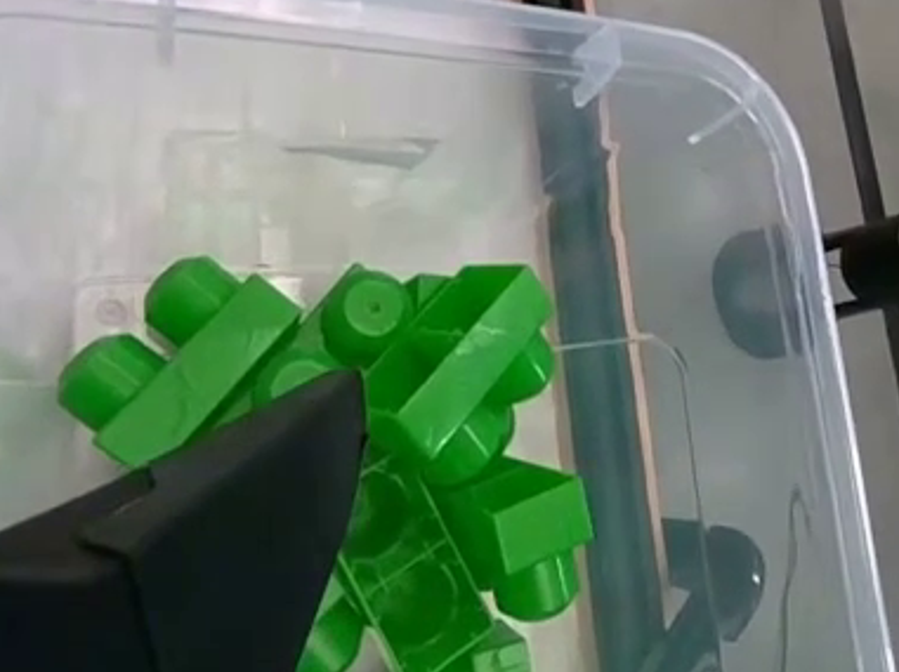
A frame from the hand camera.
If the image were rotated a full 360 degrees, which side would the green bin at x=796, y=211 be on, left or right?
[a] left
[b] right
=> b
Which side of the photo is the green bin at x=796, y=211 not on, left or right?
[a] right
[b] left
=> b
